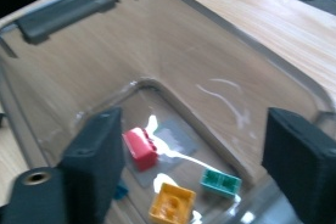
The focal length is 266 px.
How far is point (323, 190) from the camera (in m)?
0.070
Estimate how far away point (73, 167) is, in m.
0.070
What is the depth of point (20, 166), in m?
0.288
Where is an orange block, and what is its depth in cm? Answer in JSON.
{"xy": [174, 206], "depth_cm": 23.1}
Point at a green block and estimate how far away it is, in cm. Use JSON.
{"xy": [220, 182], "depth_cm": 24.1}
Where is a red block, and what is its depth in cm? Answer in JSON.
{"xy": [140, 148], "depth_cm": 25.0}
